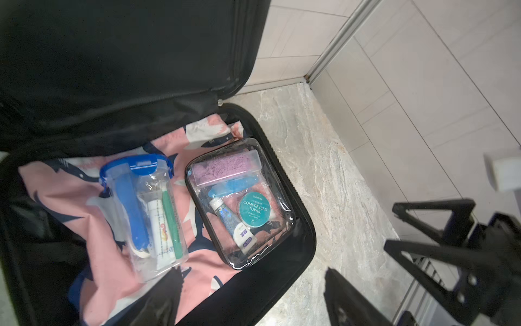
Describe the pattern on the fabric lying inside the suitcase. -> The fabric is pink with dark blue and white shapes scattered across it.
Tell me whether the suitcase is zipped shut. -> No, it's open.
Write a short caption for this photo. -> An open black case holds two clear pouches of small items on top of patterned cloth, beside a tiled wall.
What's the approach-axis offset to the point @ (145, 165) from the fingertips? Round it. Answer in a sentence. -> The approach depth from the fingertips to the point @ (145, 165) is about 17 centimeters.
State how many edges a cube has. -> A cube has 12 edges.
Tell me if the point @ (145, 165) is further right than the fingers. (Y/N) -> N
